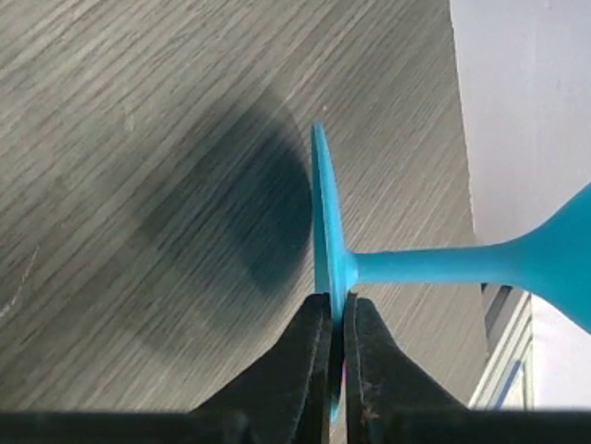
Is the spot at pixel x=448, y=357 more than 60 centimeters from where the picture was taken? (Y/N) N
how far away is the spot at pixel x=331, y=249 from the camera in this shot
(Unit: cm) 15.1 centimeters
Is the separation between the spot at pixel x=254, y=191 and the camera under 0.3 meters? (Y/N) Y
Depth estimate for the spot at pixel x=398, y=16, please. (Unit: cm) 20.9 centimeters
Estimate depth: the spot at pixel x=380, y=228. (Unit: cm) 23.7 centimeters
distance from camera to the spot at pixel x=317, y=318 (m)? 0.125 meters
